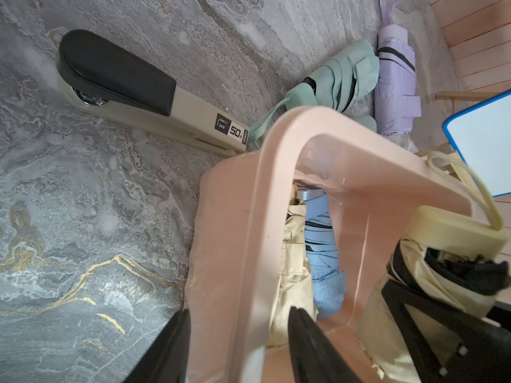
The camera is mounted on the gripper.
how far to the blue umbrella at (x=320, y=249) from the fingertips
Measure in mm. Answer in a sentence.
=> The gap from the gripper tips to the blue umbrella at (x=320, y=249) is around 197 millimeters.
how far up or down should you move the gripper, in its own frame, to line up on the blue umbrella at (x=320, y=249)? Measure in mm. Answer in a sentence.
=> In the end effector's frame, the vertical correction needed to align with the blue umbrella at (x=320, y=249) is 86 millimeters down.
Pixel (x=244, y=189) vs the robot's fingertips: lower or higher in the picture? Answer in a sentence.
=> In the picture, pixel (x=244, y=189) appears higher than the robot's fingertips.
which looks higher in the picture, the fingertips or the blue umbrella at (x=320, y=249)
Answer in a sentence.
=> In the picture, the blue umbrella at (x=320, y=249) appears higher than the fingertips.
